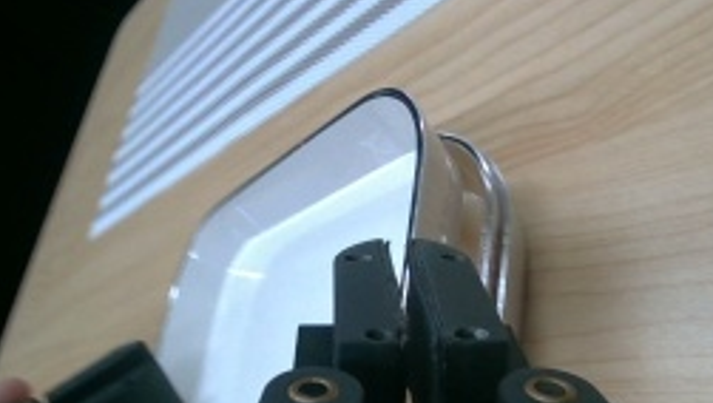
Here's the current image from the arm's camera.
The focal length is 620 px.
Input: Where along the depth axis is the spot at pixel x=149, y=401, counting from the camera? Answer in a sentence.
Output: The spot at pixel x=149, y=401 sits 0.205 meters from the camera.
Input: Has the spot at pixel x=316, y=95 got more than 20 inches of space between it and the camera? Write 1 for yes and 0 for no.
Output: 0
